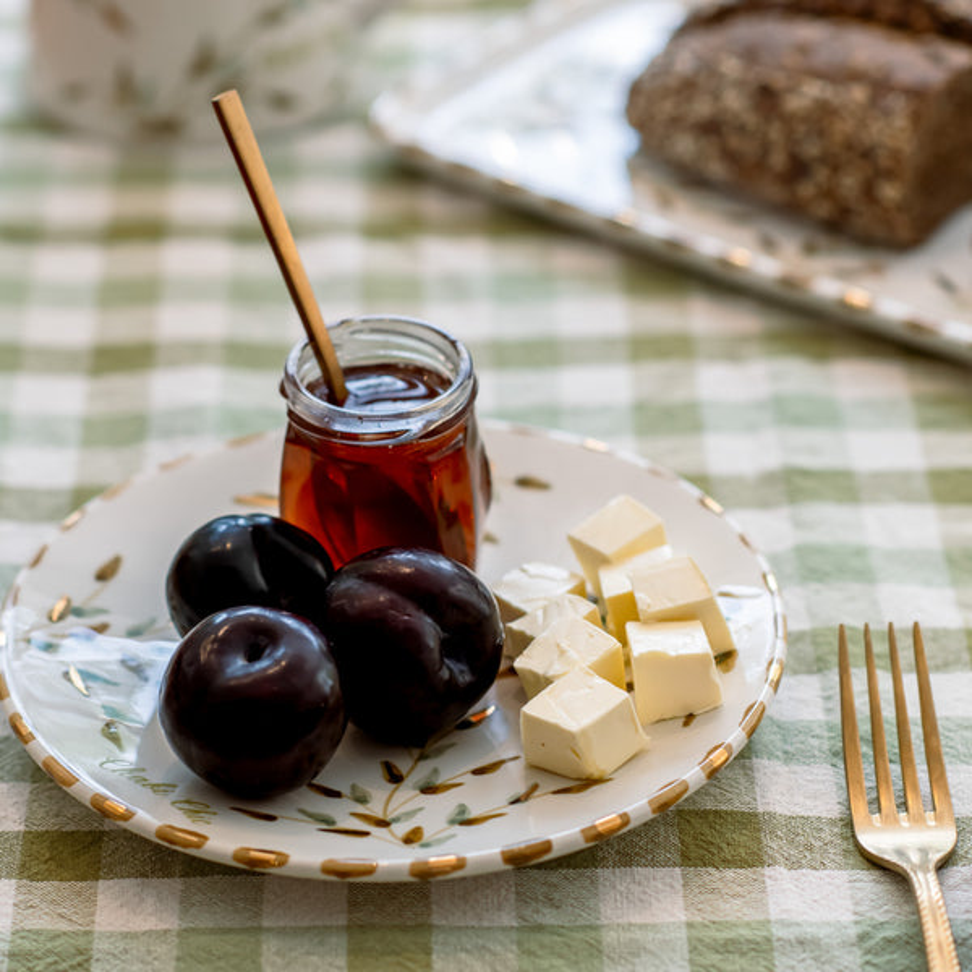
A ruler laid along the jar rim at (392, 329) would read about 0.05 m.
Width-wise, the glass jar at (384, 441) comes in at 0.05 m.
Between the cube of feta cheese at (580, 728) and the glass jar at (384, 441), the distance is 0.10 m.
